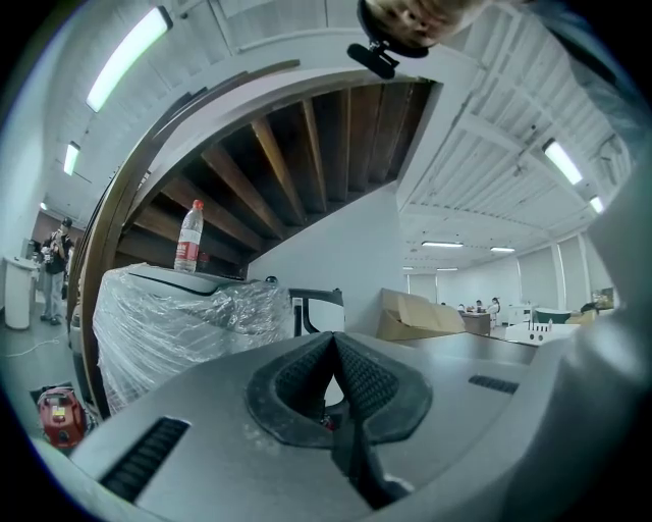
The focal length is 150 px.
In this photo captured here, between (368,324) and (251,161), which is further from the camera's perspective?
(368,324)

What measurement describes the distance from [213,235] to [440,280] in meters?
6.055

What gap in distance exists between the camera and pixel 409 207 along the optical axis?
227.6 cm

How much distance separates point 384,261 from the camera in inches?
61.32

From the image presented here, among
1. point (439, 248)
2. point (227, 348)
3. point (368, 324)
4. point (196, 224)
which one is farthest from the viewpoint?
point (439, 248)

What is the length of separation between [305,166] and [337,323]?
1.124 m

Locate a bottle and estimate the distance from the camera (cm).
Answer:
[188, 238], 35.0 cm

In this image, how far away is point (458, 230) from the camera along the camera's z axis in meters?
2.763

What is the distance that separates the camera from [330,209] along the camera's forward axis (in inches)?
64.33

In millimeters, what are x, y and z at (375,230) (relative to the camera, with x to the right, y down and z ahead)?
(517, -311, 1609)

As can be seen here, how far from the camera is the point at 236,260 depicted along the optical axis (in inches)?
58.47

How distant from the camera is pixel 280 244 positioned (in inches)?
63.36

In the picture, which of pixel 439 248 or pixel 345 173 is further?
pixel 439 248

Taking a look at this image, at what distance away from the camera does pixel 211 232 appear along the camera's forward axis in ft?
3.409

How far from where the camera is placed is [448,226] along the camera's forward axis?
8.759ft

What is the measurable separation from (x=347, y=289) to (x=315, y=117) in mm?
1428

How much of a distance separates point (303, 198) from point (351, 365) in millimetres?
1442

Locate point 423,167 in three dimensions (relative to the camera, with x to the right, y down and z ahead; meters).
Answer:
(0.993, -0.956, 1.307)
